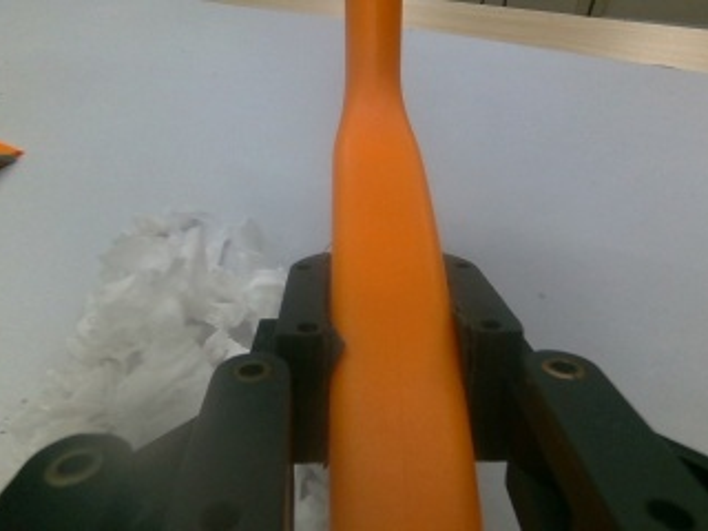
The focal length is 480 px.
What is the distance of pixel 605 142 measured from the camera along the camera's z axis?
22.6 cm

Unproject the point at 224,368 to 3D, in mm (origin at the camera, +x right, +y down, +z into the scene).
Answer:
(-19, 15, 72)

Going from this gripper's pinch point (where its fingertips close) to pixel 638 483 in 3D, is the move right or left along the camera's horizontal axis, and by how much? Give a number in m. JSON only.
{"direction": "right", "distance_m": 0.024}

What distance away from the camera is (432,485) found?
0.07 m

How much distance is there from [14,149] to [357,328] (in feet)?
0.85

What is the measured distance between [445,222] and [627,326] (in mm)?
75

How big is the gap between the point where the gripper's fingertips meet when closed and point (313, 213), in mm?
101

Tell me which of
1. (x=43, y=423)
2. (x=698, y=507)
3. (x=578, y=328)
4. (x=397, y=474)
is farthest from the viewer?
(x=578, y=328)

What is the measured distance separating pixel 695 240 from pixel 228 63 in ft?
0.87

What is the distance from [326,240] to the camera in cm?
19.6

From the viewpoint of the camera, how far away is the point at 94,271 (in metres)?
0.19

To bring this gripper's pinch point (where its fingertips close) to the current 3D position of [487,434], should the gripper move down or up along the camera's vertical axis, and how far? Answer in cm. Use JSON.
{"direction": "down", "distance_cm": 2.1}

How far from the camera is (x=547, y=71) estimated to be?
0.27m

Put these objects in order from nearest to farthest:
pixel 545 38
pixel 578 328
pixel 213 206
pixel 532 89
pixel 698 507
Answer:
pixel 698 507
pixel 578 328
pixel 213 206
pixel 532 89
pixel 545 38

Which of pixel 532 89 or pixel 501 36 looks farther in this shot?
pixel 501 36

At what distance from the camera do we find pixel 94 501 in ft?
0.17

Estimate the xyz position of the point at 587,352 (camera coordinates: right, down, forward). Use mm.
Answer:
(75, 28, 157)

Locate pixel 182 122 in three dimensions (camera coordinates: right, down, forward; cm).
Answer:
(-9.4, -7.8, 25.9)

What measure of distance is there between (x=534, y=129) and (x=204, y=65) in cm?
20.2

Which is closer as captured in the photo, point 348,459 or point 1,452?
point 348,459

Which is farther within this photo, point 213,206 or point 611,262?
point 213,206

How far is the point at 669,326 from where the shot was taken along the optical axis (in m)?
0.16

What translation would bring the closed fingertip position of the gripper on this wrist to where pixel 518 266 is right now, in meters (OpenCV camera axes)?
(0.056, -0.006, 0.069)

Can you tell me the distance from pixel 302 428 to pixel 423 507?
0.02 m

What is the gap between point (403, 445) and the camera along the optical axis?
0.07 metres

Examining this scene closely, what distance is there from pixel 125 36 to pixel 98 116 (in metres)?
0.11

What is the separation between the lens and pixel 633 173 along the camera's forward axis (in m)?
0.21
